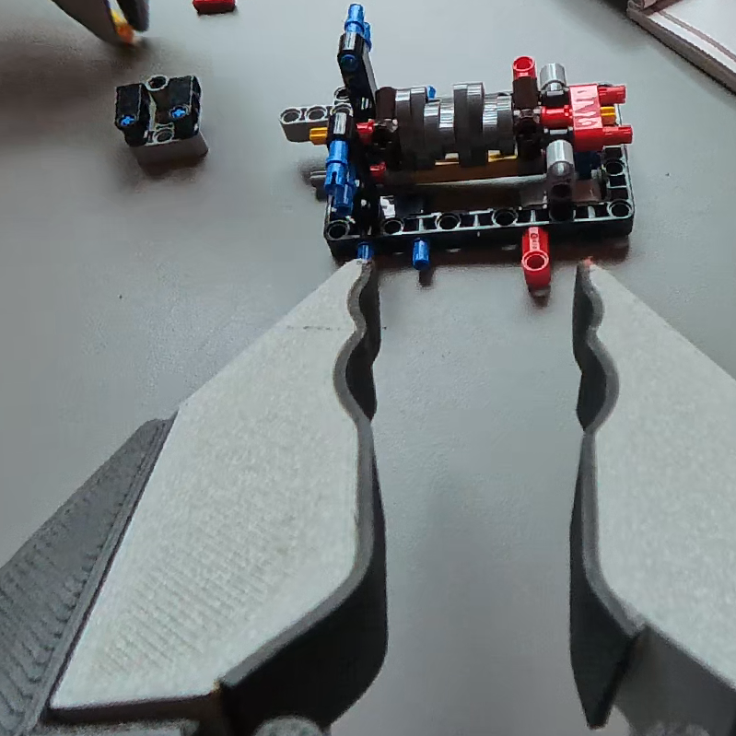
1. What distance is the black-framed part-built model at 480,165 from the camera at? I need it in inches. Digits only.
8.0
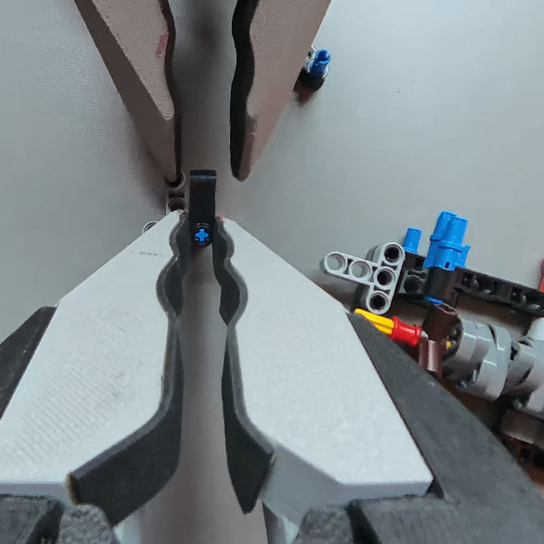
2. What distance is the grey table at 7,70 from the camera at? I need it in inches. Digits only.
6.2
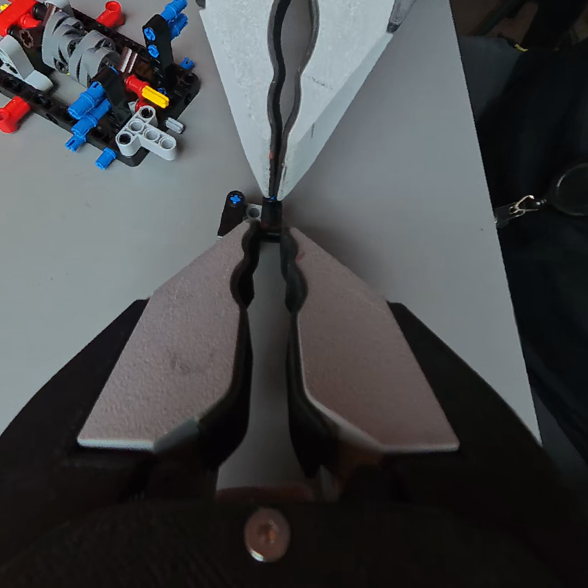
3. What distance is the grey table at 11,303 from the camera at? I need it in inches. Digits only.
5.8
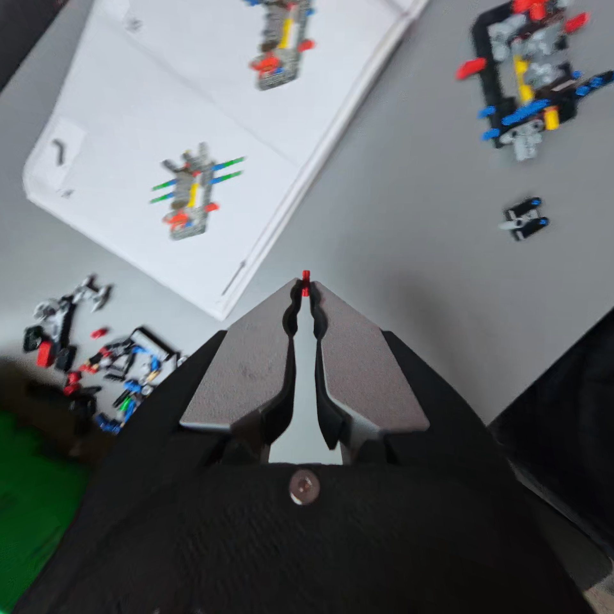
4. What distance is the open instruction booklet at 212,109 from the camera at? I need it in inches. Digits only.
7.8
